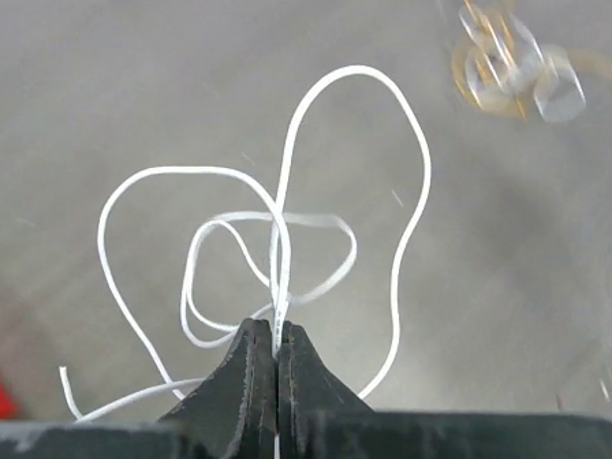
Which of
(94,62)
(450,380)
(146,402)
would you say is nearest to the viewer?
(146,402)

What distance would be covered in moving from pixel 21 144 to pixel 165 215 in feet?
0.361

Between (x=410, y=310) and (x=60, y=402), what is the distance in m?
0.232

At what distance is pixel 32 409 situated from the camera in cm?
31.6

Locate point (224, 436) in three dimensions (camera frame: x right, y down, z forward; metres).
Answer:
(-0.011, 0.028, 0.071)

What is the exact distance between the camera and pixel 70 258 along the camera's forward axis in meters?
0.343

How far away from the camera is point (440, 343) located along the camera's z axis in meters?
0.359

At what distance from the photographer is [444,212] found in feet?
1.260

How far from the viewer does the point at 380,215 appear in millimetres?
378

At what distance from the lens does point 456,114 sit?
406mm

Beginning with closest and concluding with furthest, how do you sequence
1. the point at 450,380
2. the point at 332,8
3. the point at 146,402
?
1. the point at 146,402
2. the point at 450,380
3. the point at 332,8

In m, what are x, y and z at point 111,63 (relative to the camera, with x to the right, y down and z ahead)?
(-0.138, -0.117, 0.383)

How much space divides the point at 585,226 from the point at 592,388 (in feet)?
0.379

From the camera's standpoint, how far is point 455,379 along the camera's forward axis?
13.92 inches

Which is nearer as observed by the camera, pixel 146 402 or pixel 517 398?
pixel 146 402

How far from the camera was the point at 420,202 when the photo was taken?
384 mm

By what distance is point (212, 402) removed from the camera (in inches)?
3.38

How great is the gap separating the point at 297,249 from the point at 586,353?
21.3 centimetres

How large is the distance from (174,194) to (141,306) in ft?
0.258

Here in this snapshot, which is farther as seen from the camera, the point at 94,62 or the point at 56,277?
the point at 94,62

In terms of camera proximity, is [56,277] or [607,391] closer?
[56,277]

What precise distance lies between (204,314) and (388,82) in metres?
0.214

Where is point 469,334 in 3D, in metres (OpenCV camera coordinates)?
(0.111, 0.071, 0.363)
